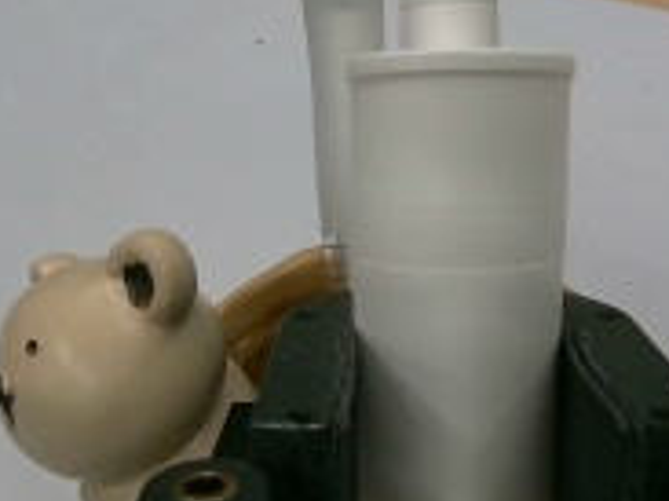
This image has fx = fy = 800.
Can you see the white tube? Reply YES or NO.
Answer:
YES
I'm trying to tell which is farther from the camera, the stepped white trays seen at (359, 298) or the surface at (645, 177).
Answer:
no stepped white trays visible
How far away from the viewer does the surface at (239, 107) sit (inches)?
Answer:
12.2
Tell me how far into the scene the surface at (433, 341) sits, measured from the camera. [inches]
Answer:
3.3
